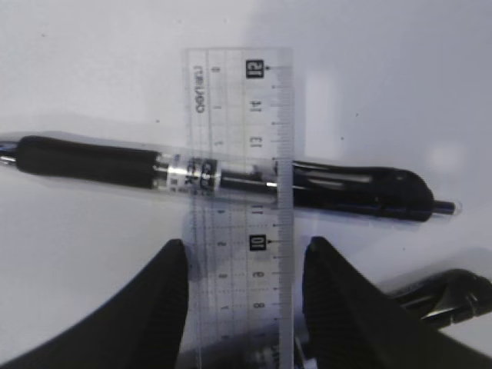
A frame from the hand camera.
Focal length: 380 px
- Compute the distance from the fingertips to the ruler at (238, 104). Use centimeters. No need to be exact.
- 5 centimetres.
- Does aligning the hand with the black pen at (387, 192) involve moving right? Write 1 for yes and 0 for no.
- 1
